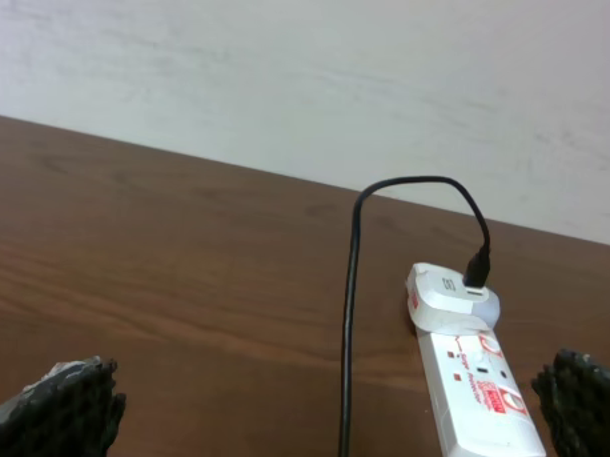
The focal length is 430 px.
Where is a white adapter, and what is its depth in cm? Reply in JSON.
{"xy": [493, 448], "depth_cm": 26.5}
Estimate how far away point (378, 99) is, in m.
0.574
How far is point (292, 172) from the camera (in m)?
0.629
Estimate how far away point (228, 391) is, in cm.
29.3
